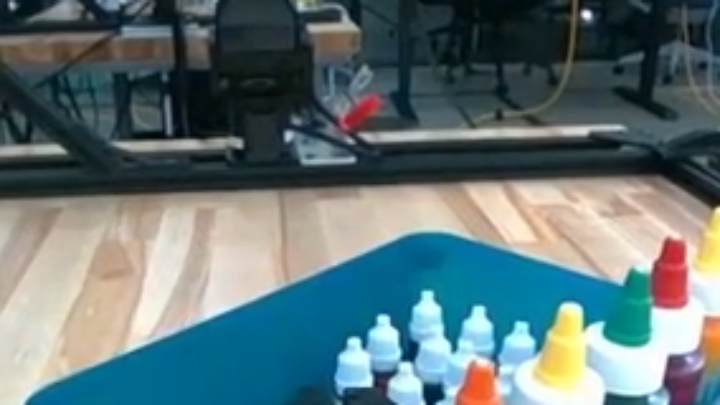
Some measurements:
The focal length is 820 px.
camera-to-surface at 221,54 distance ... 69.1 centimeters.
the surface at 21,229 camera range ... 68.1 centimeters.
depth offset the surface at 594,241 relative to the surface at 117,375 ... 31.3 centimeters.
dist the surface at 221,54 to the surface at 417,236 ... 32.8 centimeters.
the surface at 688,115 depth from viewpoint ... 387.0 centimeters.
the surface at 417,236 depth estimate ... 43.2 centimeters.
the surface at 381,3 distance to camera ... 346.7 centimeters.
